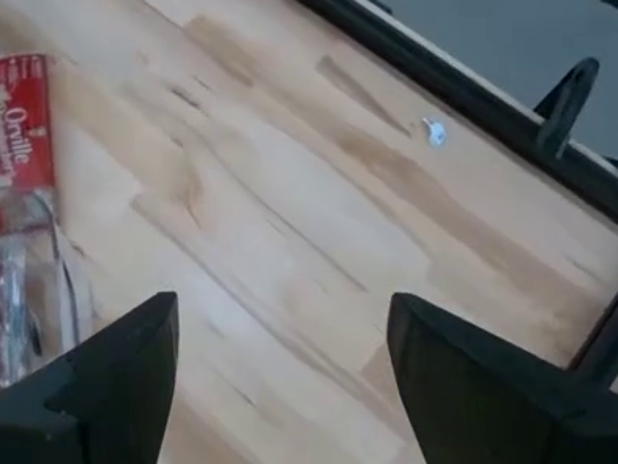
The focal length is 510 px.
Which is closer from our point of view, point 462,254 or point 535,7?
point 462,254

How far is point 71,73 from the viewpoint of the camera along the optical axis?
0.43 meters

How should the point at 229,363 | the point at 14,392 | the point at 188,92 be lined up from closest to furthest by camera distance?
1. the point at 14,392
2. the point at 229,363
3. the point at 188,92

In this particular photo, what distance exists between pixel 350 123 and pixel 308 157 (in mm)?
48

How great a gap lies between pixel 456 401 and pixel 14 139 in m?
0.42

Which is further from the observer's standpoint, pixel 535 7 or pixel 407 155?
pixel 535 7

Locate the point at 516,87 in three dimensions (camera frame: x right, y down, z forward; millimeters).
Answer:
(549, -389, 1458)

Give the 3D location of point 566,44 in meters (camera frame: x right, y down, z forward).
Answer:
(0.710, -0.522, 1.526)

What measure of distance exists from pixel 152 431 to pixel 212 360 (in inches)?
11.53

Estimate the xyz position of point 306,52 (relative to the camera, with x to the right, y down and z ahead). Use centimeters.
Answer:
(-0.4, -16.0, 46.0)

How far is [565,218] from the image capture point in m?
0.43

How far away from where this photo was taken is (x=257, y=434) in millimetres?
355

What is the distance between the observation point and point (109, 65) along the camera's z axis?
43.4 cm

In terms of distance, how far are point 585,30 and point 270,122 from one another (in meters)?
1.46

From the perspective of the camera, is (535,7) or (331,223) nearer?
(331,223)

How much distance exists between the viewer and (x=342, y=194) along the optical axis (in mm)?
419

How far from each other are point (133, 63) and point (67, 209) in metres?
0.14

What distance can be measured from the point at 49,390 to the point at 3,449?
23mm

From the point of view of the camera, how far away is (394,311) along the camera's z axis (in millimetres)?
107

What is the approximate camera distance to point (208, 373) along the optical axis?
363 millimetres

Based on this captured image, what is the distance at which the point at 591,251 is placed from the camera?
427 millimetres

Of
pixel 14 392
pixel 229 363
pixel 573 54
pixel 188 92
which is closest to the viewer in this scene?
pixel 14 392

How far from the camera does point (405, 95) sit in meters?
0.45
